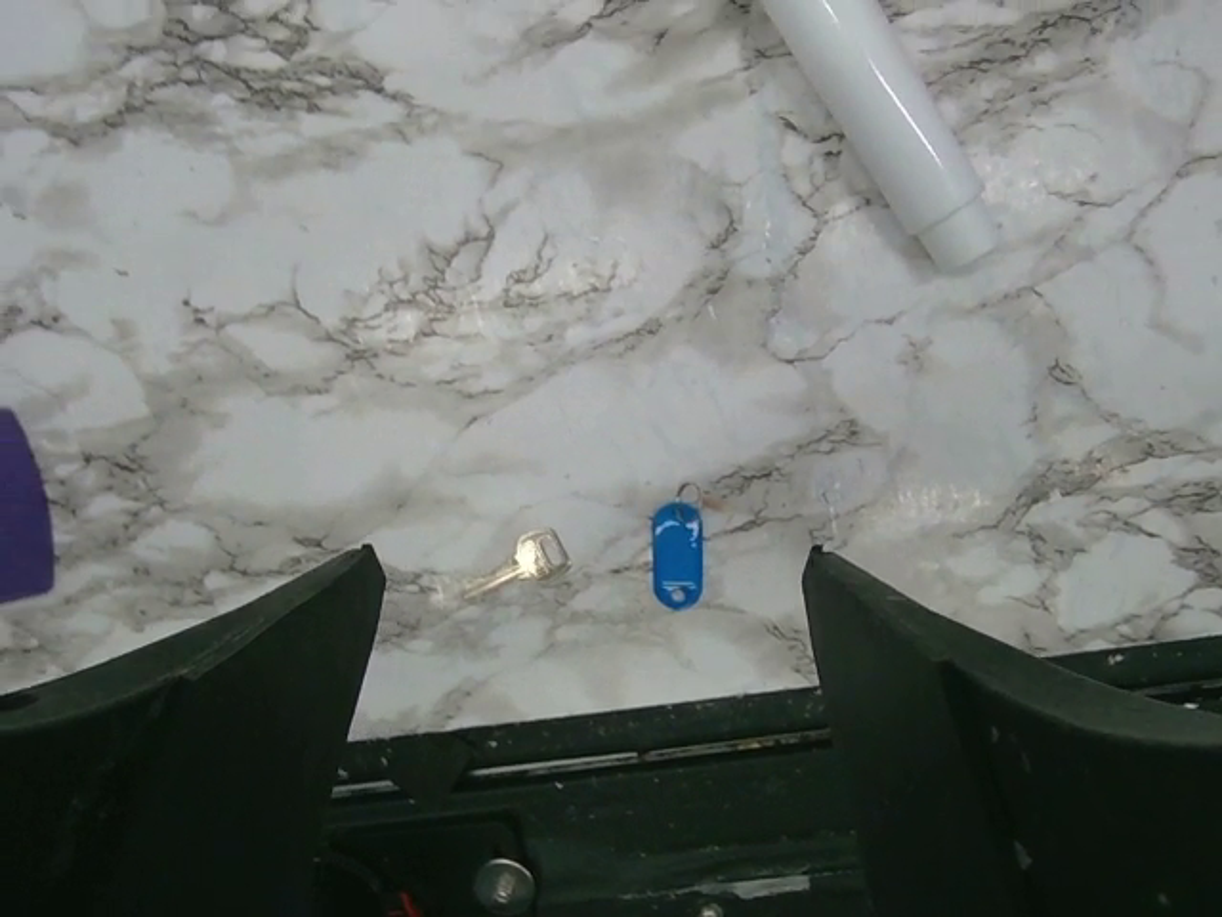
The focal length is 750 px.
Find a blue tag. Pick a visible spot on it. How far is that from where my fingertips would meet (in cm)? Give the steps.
Where the fingertips would meet: pixel (584, 562), depth: about 14.9 cm
Blue tag: pixel (674, 553), depth: about 33.2 cm
Forward = object depth - fingertip depth = 33.2 - 14.9 = 18.3 cm
Right of the fingertips: about 3.2 cm
Down from the fingertips: about 1.9 cm
Total distance = sqrt(forward^2 + right^2 + down^2) = sqrt(18.3^2 + 3.2^2 + 1.9^2) = 18.7 cm
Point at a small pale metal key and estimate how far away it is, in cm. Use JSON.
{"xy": [529, 562], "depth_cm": 34.3}
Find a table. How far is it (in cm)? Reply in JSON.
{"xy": [285, 230], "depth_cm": 33.0}
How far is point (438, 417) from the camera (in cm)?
33.7
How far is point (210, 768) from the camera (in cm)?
8.9
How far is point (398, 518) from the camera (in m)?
0.346
